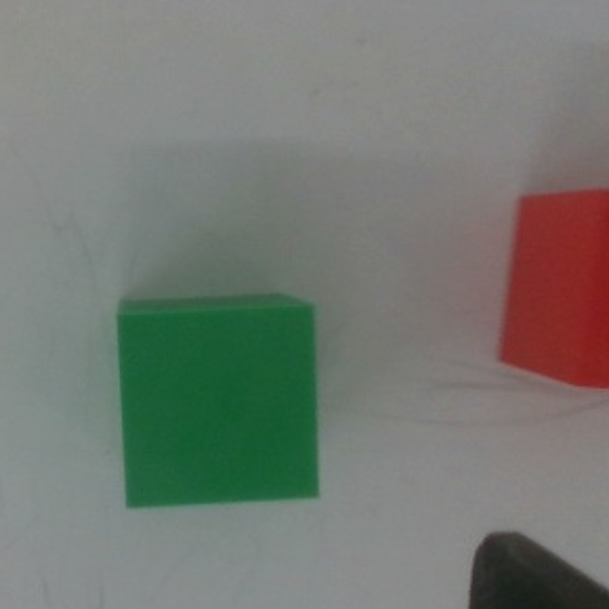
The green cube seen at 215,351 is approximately 0.05 meters in width.
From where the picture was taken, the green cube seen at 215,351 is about 0.23 meters away.
